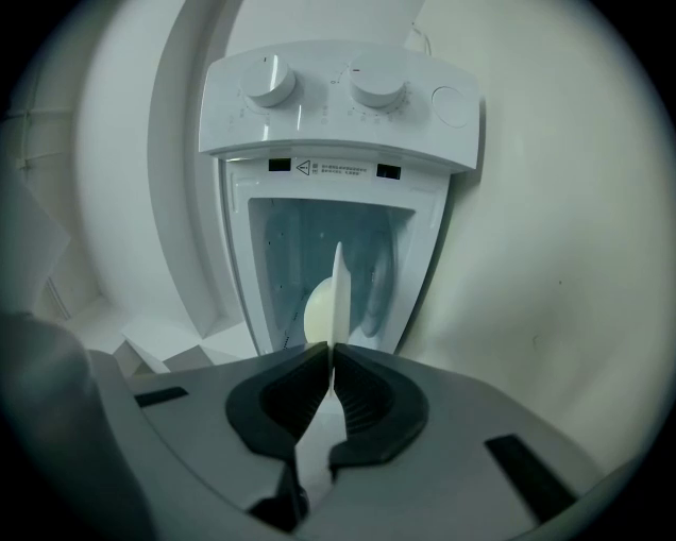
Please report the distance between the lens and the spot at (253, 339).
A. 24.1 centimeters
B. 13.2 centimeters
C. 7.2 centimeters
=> A
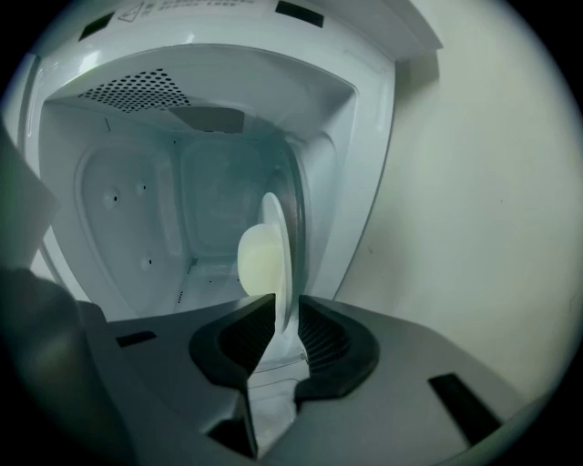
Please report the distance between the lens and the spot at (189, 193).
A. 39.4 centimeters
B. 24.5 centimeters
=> B
